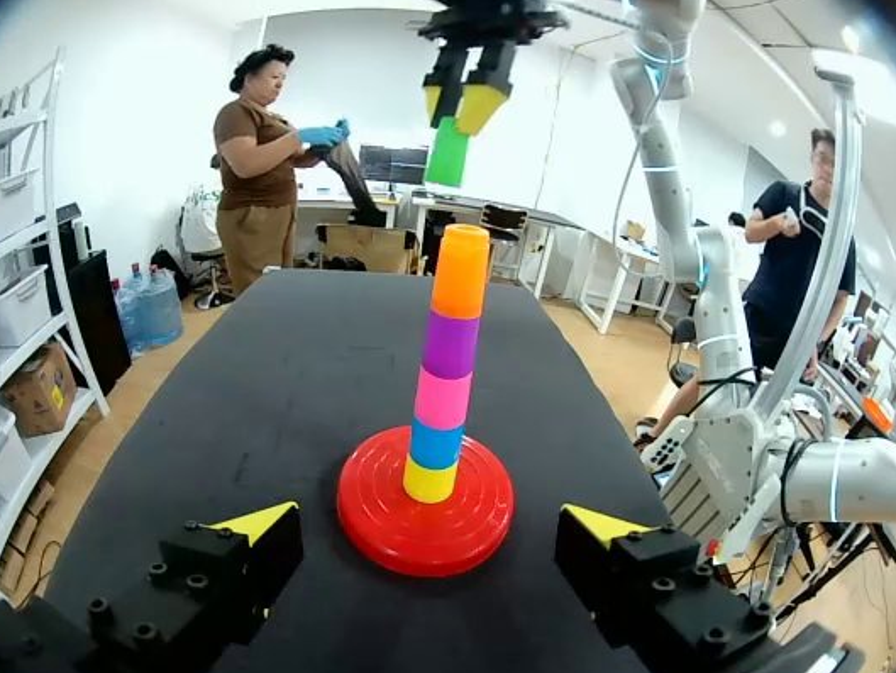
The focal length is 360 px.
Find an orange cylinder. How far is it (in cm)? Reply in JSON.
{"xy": [466, 244], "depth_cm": 20.3}
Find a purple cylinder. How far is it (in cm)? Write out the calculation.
Position in the image: (451, 336)
Edges: (445, 378), (454, 320)
Span in the image = sqrt((454 - 445)^2 + (378 - 320)^2) = 59 px
Actual span ≈ 4.0 cm
Distance = focal length * actual span / span in the image = 360 * 4.0 / 59 = 24.4 cm
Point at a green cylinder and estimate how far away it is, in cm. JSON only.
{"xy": [451, 143], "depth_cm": 20.6}
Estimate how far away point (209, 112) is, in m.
1.944
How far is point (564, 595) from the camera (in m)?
0.260
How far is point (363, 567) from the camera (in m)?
0.272
